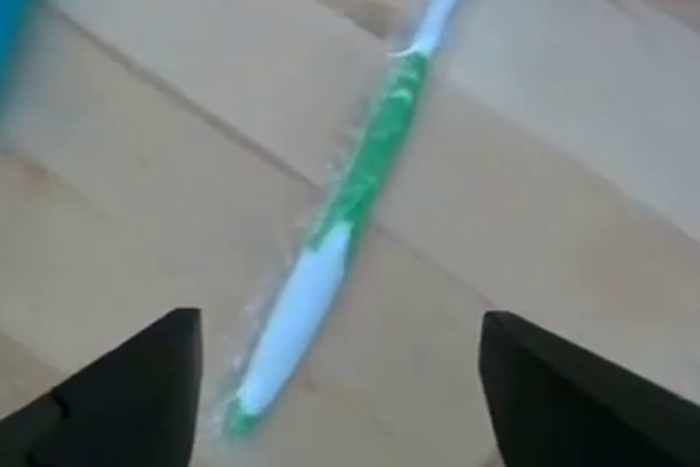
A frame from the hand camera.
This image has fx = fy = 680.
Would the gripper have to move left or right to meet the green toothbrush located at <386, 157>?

Right

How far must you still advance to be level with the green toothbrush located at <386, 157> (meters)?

0.087 m

